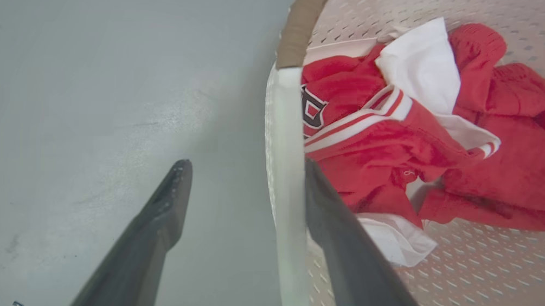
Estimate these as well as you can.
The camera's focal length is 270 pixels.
nearer of point (53, 109) and point (396, 253): point (396, 253)
estimated depth of the basket located at (475, 288): 8.9 inches
point (209, 267) depth estimate: 11.4 inches
spatial distance point (53, 109) to the basket located at (475, 288): 16.8 inches
camera depth of point (2, 195): 10.0 inches
point (58, 295) distance to camera: 10.4 inches
